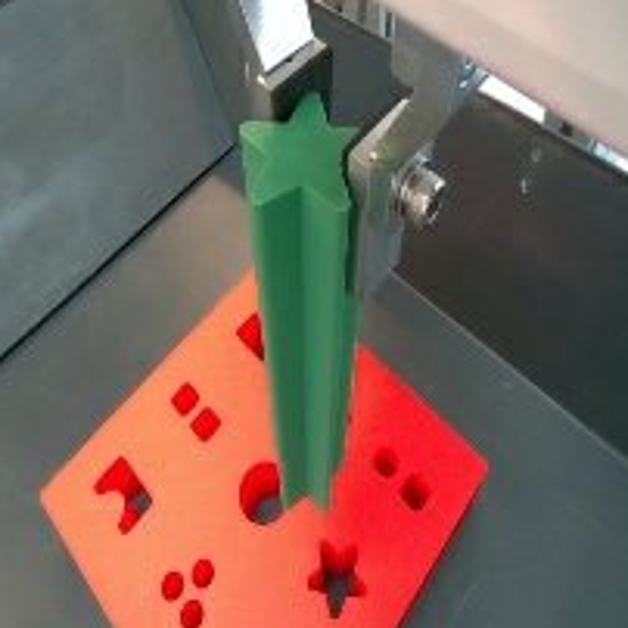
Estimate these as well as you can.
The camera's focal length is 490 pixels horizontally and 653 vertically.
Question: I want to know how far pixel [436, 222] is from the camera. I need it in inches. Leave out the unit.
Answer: 17.0

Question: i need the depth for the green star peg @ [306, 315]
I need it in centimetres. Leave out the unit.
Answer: 15.6

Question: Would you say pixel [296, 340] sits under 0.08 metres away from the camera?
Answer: No.

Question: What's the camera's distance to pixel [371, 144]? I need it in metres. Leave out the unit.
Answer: 0.119

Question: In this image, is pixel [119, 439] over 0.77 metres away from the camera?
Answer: No.

